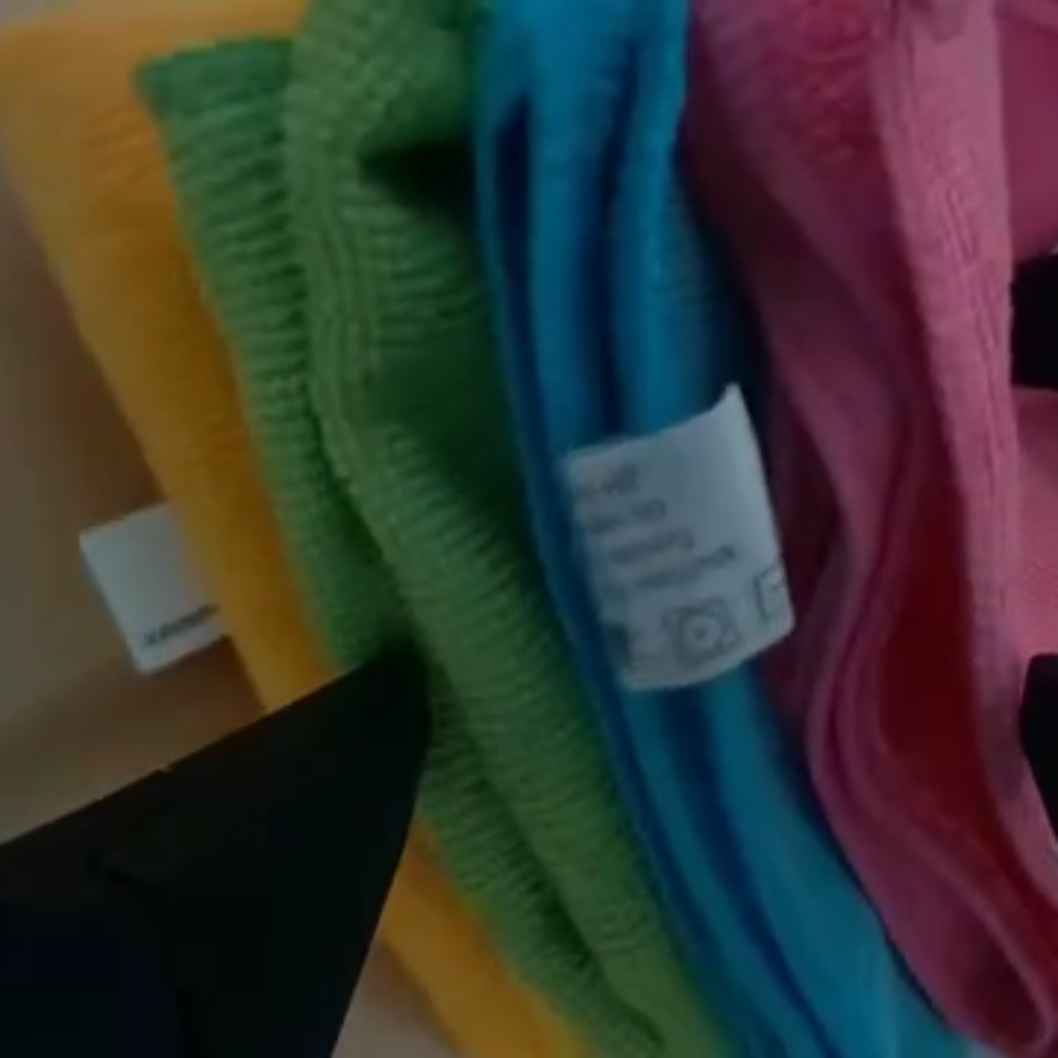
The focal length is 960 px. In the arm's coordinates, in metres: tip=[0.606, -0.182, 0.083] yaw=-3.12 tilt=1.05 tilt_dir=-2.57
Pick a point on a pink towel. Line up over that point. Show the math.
Pink towel: at (968, 533)
Spot straight below the gripper: (739, 705)
Gap right in the picture ≈ 0.005 m
Gap up in the picture ≈ 0.019 m
Picture right, in the arm's axes = (cos(yaw), sin(yaw)) = (cos(-3.12), sin(-3.12)) = (-1.000, -0.022)
Picture up, in the arm's axes = (-sin(yaw), cos(yaw)) = (0.022, -1.000)
Move = gap right * picture right + gap up * picture up = 0.005 * (-1.000, -0.022) + 0.019 * (0.022, -1.000) = (-0.005, -0.019) m
Target = tip + move = (0.606, -0.182) + (-0.005, -0.019) = (0.601, -0.201) m
Length of the move = sqrt((-0.005)^2 + (-0.019)^2) = 0.01965 m
Lined up to begin with (within 0.02 m)? 0.01965 < 0.02, so yes
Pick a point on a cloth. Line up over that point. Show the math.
Cloth: at (621, 321)
Spot straight below the gripper: (739, 705)
Gap right in the picture ≈ -0.030 m
Gap up in the picture ≈ 0.036 m
Picture right, in the arm's axes = (cos(yaw), sin(yaw)) = (cos(-3.12), sin(-3.12)) = (-1.000, -0.022)
Picture up, in the arm's axes = (-sin(yaw), cos(yaw)) = (0.022, -1.000)
Move = gap right * picture right + gap up * picture up = -0.030 * (-1.000, -0.022) + 0.036 * (0.022, -1.000) = (0.031, -0.035) m
Target = tip + move = (0.606, -0.182) + (0.031, -0.035) = (0.637, -0.217) m
Length of the move = sqrt(0.031^2 + (-0.035)^2) = 0.047 m
Lined up to begin with (within 0.02 m)? 0.047 >= 0.02, so no
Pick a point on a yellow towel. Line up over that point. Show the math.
Yellow towel: at (51, 63)
Spot straight below the gripper: (739, 705)
Gap right in the picture ≈ -0.058 m
Gap up in the picture ≈ 0.066 m
Picture right, in the arm's axes = (cos(yaw), sin(yaw)) = (cos(-3.12), sin(-3.12)) = (-1.000, -0.022)
Picture up, in the arm's axes = (-sin(yaw), cos(yaw)) = (0.022, -1.000)
Move = gap right * picture right + gap up * picture up = -0.058 * (-1.000, -0.022) + 0.066 * (0.022, -1.000) = (0.059, -0.065) m
Target = tip + move = (0.606, -0.182) + (0.059, -0.065) = (0.665, -0.247) m
Length of the move = sqrt(0.059^2 + (-0.065)^2) = 0.088 m
Lined up to begin with (within 0.02 m)? 0.088 >= 0.02, so no
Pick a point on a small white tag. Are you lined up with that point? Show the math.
Small white tag: at (674, 512)
Spot straight below the gripper: (739, 705)
Gap right in the picture ≈ -0.024 m
Gap up in the picture ≈ 0.019 m
Picture right, in the arm's axes = (cos(yaw), sin(yaw)) = (cos(-3.12), sin(-3.12)) = (-1.000, -0.022)
Picture up, in the arm's axes = (-sin(yaw), cos(yaw)) = (0.022, -1.000)
Move = gap right * picture right + gap up * picture up = -0.024 * (-1.000, -0.022) + 0.019 * (0.022, -1.000) = (0.024, -0.018) m
Target = tip + move = (0.606, -0.182) + (0.024, -0.018) = (0.630, -0.200) m
Length of the move = sqrt(0.024^2 + (-0.018)^2) = 0.030 m
Lined up (within 0.02 m)? 0.030 >= 0.02, so no
